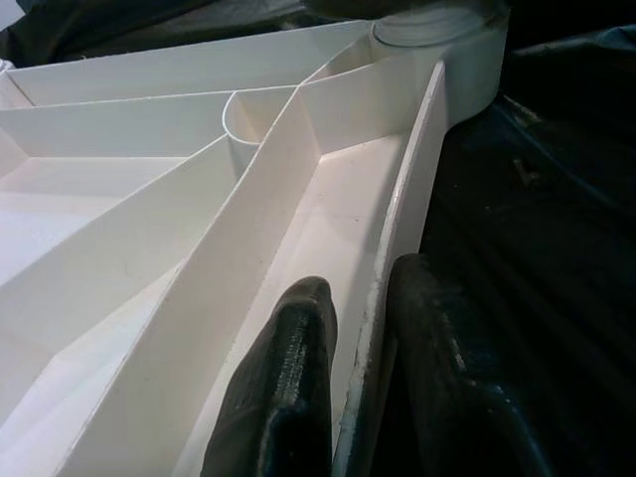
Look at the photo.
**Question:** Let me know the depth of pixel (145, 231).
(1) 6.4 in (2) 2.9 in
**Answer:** (1)

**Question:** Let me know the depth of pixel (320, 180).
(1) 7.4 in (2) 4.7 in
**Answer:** (1)

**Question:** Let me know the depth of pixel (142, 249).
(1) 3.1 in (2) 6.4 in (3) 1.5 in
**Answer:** (2)

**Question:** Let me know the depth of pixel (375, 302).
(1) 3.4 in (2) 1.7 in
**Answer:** (1)

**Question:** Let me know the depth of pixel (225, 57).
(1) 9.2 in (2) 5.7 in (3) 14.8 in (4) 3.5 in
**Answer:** (1)

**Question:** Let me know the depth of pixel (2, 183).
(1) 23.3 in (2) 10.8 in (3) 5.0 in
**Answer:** (2)

